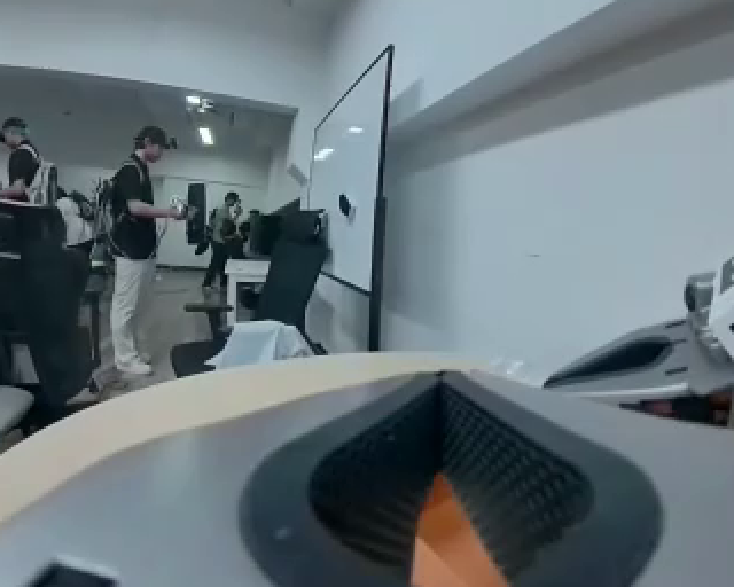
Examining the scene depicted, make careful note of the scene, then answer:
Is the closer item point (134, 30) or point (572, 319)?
point (572, 319)

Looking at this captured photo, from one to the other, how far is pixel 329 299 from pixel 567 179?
2.23 m

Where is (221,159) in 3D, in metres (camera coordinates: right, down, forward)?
(-2.259, -1.912, 4.875)

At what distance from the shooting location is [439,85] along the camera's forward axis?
97.2 cm

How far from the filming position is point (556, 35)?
1.733ft

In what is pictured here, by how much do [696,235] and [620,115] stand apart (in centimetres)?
31.9

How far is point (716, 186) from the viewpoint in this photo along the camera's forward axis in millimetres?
401

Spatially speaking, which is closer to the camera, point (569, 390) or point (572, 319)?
point (569, 390)

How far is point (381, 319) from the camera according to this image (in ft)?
6.04

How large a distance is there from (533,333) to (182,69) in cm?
309.7

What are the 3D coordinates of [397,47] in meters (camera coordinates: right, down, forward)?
(0.104, -1.092, 1.284)

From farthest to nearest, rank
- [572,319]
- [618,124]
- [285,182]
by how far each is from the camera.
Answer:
[285,182], [572,319], [618,124]

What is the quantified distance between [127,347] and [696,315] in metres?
2.84

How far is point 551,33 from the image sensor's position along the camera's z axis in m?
0.53

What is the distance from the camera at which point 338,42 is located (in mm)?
2287

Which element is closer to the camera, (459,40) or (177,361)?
(459,40)

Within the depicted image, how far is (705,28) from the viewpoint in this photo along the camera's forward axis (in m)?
0.33

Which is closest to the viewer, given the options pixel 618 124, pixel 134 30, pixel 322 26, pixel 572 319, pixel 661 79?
pixel 661 79

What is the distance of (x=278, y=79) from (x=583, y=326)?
9.832ft

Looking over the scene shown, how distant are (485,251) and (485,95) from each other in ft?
1.64

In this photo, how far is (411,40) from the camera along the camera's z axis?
1.16 m

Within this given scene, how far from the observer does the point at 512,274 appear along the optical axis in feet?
3.08

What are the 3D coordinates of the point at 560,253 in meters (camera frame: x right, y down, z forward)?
(0.477, -0.084, 0.768)
